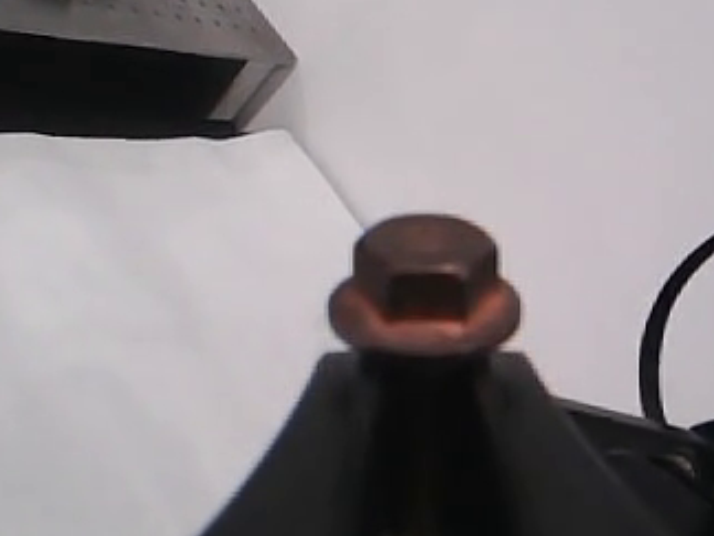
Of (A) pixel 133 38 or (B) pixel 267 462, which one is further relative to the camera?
(A) pixel 133 38

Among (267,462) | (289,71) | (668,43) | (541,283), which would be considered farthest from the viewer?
(289,71)

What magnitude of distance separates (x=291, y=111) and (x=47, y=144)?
0.284 metres

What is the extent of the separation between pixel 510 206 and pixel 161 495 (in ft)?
1.245

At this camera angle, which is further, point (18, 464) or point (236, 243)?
point (236, 243)

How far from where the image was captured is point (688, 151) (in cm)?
77.6

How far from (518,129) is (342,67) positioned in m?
0.180

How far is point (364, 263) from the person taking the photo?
0.106m

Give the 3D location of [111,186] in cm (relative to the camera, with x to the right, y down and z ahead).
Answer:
(-17.0, -5.7, 76.2)

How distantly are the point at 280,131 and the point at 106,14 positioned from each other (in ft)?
0.717

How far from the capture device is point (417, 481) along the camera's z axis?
0.112 m

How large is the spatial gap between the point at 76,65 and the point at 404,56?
0.273m

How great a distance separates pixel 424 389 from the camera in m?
0.105

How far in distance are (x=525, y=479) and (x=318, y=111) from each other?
88.9 cm

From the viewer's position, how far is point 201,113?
93.1 cm

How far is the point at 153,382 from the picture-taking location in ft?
2.178

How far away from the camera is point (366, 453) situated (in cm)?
9.6

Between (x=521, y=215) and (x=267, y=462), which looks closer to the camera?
(x=267, y=462)

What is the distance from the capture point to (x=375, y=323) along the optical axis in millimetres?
105

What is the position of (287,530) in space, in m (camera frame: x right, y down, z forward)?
(-0.005, 0.019, 0.083)

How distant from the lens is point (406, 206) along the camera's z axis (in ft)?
3.028

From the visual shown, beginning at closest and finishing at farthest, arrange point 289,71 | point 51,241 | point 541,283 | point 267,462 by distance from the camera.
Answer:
point 267,462
point 51,241
point 541,283
point 289,71

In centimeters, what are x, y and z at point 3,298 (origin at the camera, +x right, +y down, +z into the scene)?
(-19.8, 1.6, 62.9)
